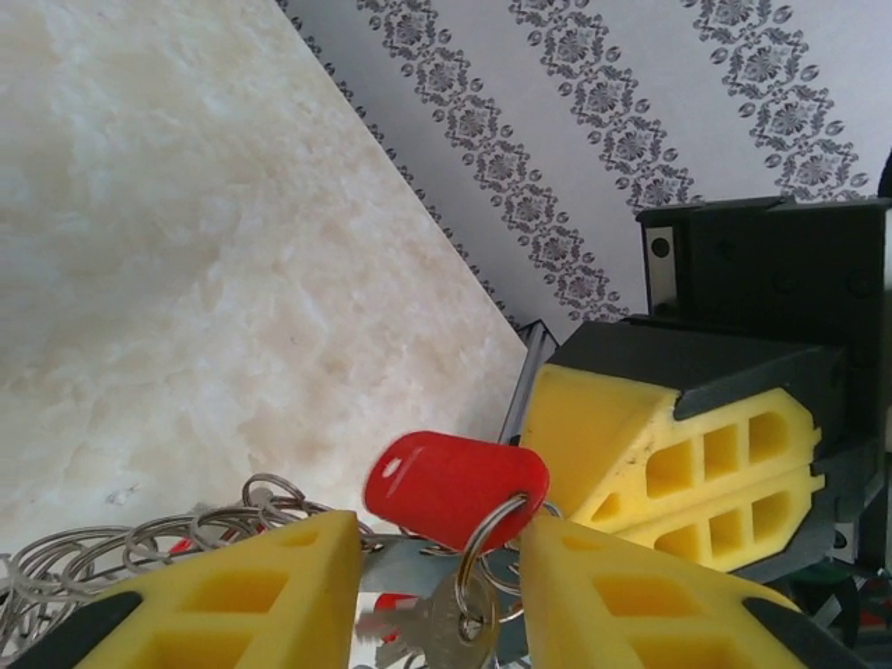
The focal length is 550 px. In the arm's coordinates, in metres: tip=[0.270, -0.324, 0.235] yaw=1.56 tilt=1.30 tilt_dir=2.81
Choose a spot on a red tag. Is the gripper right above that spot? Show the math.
Red tag: at (435, 484)
Spot straight below the gripper: (441, 539)
Error right in the image: about 0.000 m
Error up in the image: about 0.011 m
Image right, in the arm's axes = (cos(yaw), sin(yaw)) = (cos(1.56), sin(1.56)) = (0.011, 1.000)
Image up, in the arm's axes = (-sin(yaw), cos(yaw)) = (-1.000, 0.011)
Move = error right * image right + error up * image up = 0.000 * (0.011, 1.000) + 0.011 * (-1.000, 0.011) = (-0.011, 0.000) m
Goal = tip + move = (0.270, -0.324) + (-0.011, 0.000) = (0.259, -0.324) m
Distance to move = sqrt((-0.011)^2 + 0.000^2) = 0.011 m
Lined up (within 0.02 m)? 0.011 < 0.02, so yes
